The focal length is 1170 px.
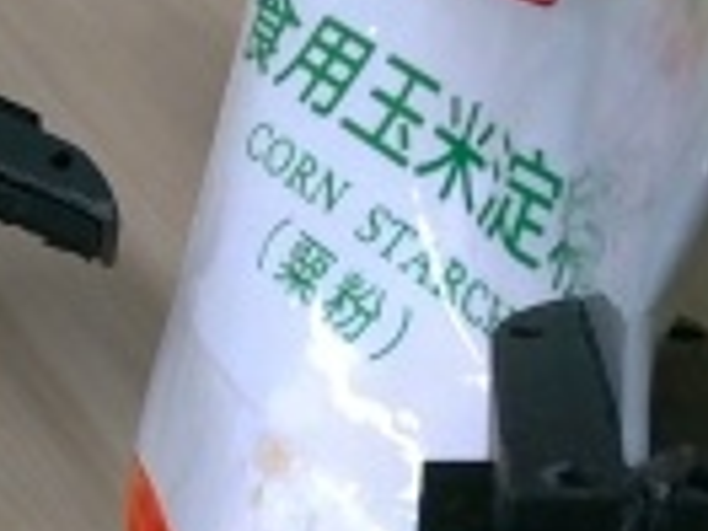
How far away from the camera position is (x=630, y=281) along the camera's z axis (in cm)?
8.6

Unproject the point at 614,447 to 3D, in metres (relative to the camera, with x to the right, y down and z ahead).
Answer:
(0.018, 0.013, 0.079)

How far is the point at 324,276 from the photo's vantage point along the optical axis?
121mm

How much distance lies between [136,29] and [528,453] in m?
0.240

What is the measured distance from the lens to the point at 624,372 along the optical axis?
85mm

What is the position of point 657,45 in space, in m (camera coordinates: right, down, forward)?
(0.023, -0.016, 0.086)

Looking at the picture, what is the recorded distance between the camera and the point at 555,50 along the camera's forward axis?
0.098 meters

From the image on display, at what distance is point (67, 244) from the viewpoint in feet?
0.585

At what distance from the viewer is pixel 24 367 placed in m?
0.269

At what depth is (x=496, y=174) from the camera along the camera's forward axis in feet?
0.344

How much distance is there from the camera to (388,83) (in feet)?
0.391

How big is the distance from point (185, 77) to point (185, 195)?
32mm

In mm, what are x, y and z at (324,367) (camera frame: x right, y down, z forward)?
(-3, 10, 117)

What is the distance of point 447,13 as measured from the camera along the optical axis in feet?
0.372
